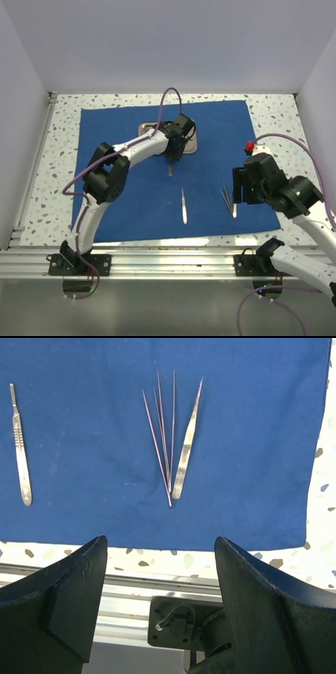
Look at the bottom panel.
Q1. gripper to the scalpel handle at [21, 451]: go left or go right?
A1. left

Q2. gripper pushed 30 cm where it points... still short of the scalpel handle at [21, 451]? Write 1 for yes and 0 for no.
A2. 0

